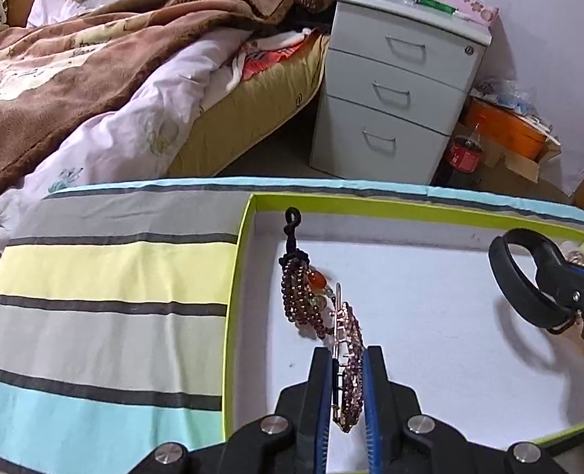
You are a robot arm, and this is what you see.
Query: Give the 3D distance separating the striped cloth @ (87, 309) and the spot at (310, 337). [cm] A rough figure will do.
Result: Best guess: 13cm.
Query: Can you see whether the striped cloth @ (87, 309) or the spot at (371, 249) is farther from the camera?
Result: Probably the spot at (371, 249).
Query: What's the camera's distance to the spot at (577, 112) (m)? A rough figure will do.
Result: Estimated at 0.88m.
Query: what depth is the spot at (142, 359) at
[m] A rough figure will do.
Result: That's 0.16m.
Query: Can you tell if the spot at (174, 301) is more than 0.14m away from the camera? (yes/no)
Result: yes
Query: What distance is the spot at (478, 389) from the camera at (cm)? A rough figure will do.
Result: About 15cm.
